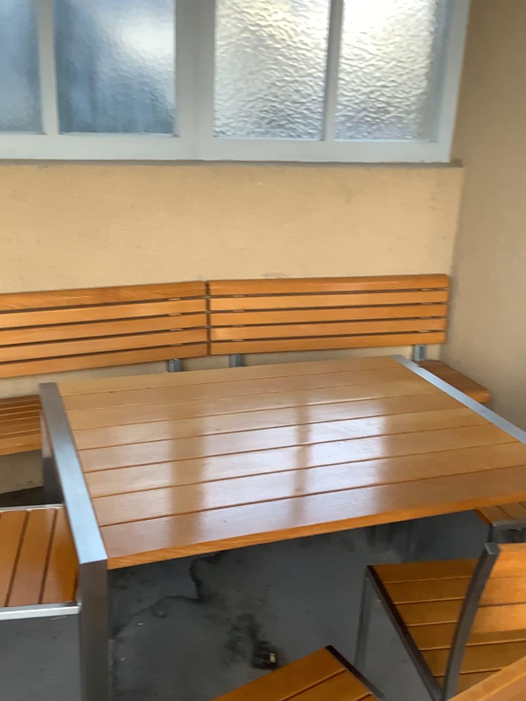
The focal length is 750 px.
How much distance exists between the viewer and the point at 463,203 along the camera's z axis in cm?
321

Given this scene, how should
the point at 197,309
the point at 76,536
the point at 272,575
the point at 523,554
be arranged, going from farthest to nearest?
1. the point at 197,309
2. the point at 272,575
3. the point at 76,536
4. the point at 523,554

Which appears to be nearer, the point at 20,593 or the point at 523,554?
the point at 523,554

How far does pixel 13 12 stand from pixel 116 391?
58.1 inches

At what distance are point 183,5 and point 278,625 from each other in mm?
2240

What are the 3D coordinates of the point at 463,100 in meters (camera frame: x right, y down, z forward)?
(0.83, -1.04, 3.13)

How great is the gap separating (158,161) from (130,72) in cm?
36

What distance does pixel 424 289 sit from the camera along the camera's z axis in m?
3.29

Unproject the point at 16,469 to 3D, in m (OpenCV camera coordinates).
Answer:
(-0.84, 0.41, 2.55)

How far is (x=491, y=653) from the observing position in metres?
1.59

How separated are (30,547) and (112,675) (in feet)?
1.60

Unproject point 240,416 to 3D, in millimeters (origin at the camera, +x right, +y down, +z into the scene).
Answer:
(-61, 175, 1998)

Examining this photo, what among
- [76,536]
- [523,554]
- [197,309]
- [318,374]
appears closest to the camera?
[523,554]

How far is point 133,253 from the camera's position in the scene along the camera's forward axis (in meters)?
2.93

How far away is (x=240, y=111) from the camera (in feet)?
10.0

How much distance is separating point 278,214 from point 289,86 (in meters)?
0.54

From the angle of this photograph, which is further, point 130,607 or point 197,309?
point 197,309

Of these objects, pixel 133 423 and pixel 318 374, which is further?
pixel 318 374

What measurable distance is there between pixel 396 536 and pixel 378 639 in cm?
54

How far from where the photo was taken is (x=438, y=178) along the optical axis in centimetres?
322

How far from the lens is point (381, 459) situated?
1.81 m

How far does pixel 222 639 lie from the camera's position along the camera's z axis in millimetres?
2250

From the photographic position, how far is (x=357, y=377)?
230 centimetres
